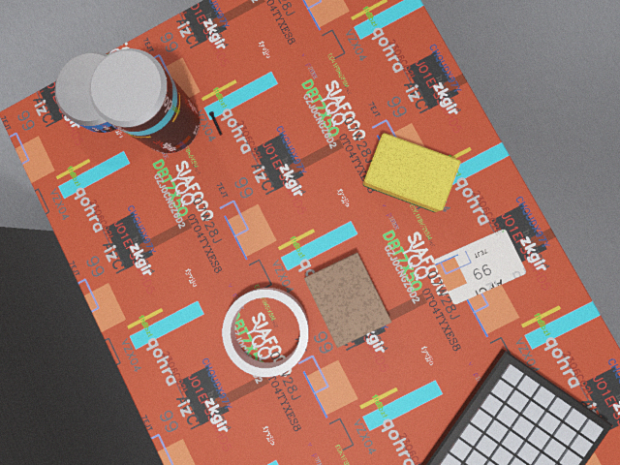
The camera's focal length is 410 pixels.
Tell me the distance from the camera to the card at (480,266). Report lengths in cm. 46.2
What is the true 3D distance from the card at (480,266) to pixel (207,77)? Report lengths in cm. 38.0
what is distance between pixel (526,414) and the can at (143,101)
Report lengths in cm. 49.1
